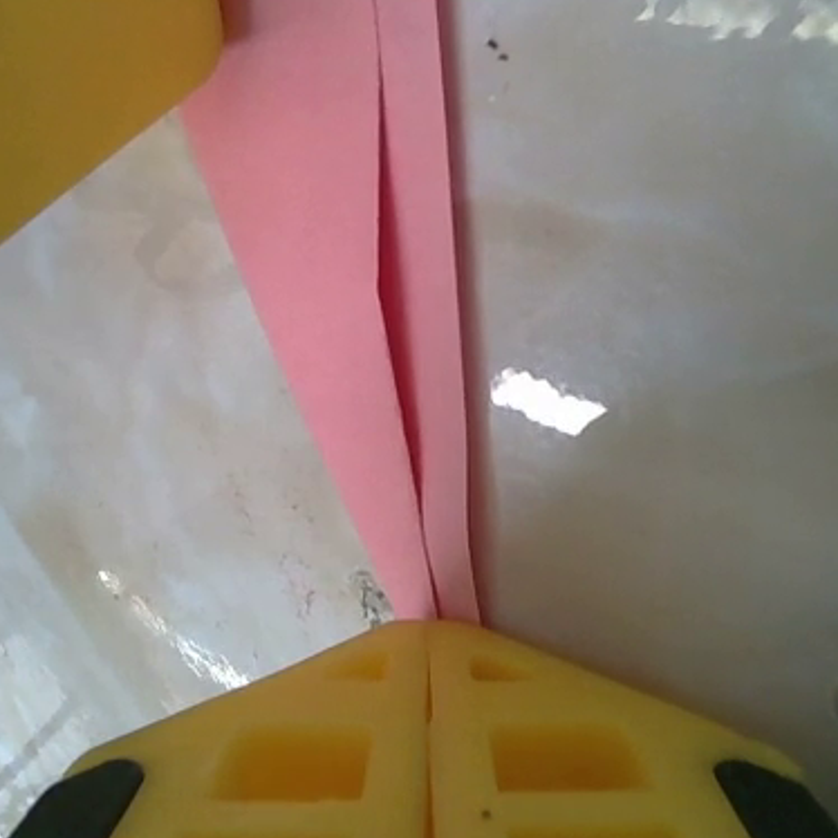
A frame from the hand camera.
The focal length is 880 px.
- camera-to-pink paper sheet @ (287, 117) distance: 8.5 centimetres
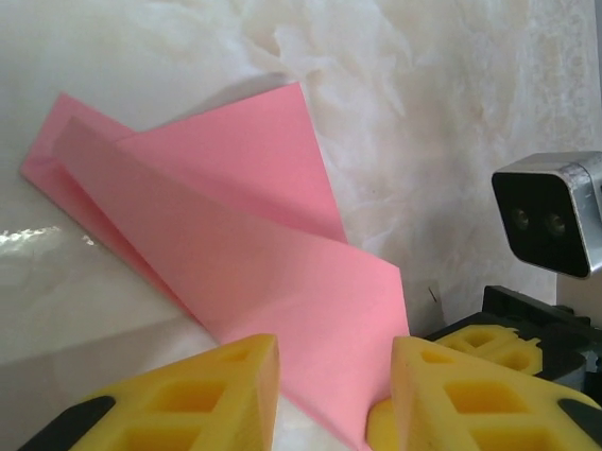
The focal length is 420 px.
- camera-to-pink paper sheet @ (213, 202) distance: 10.4 centimetres
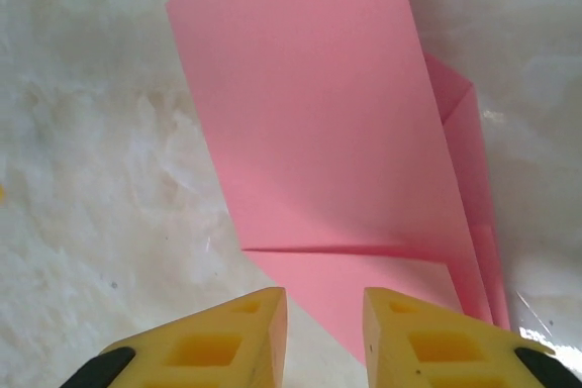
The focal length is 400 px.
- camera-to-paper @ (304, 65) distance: 12.9 centimetres
